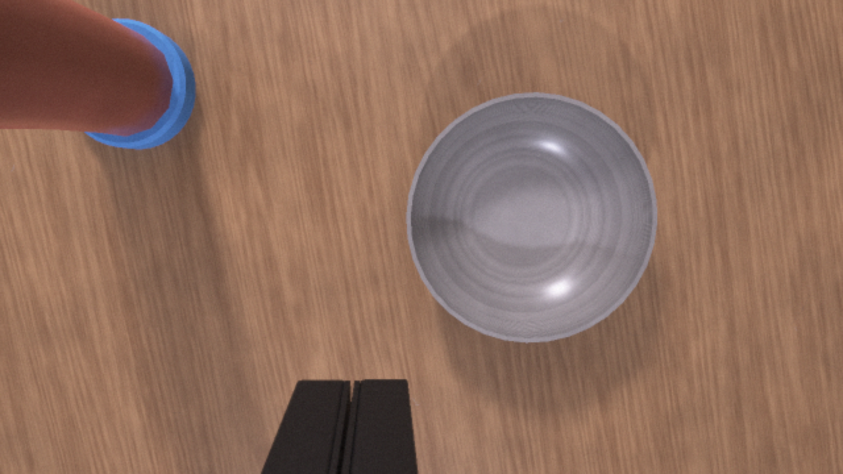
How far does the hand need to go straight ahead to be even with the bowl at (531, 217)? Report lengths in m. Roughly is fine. 0.30 meters
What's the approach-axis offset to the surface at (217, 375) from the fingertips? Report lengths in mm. 282 millimeters
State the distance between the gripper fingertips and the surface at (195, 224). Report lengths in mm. 353 millimeters
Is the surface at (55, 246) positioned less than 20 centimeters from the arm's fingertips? no
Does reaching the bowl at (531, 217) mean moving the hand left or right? right
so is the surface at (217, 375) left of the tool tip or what yes
